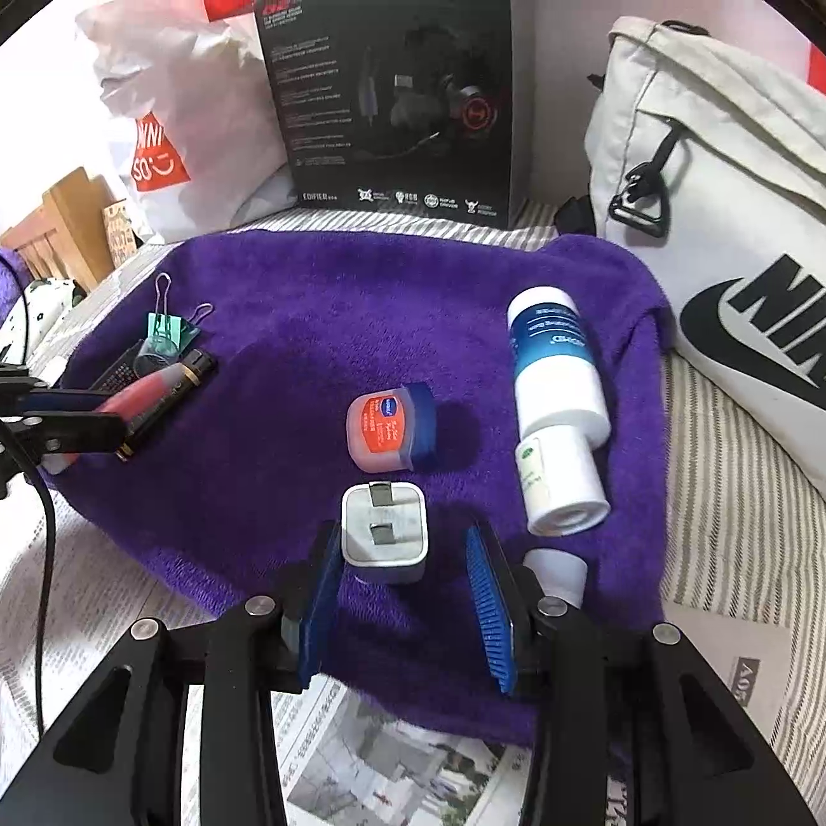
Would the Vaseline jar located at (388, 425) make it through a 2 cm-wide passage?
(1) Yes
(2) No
2
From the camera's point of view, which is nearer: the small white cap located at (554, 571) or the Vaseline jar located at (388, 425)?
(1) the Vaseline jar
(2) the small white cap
2
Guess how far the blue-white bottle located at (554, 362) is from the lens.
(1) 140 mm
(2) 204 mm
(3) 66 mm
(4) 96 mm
1
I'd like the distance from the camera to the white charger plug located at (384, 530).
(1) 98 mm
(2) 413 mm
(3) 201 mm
1
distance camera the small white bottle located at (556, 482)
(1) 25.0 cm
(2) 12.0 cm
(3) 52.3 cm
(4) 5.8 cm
2
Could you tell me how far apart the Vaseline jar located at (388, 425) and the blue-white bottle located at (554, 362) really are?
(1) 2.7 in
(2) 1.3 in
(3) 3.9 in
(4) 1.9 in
1
